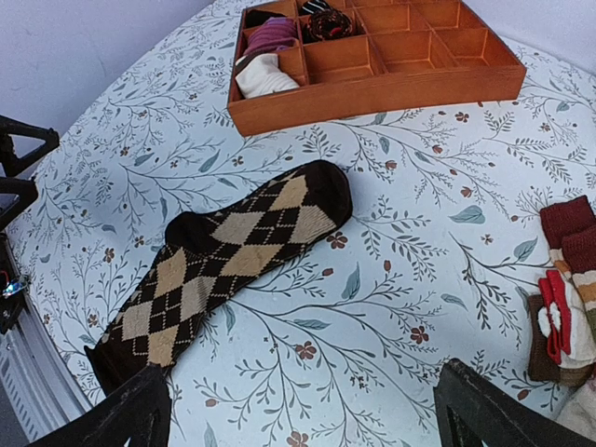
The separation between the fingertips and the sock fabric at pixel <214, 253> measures 200 mm.
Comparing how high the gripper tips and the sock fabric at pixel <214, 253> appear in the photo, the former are lower.
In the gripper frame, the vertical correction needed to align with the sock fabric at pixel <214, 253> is 56 mm down.
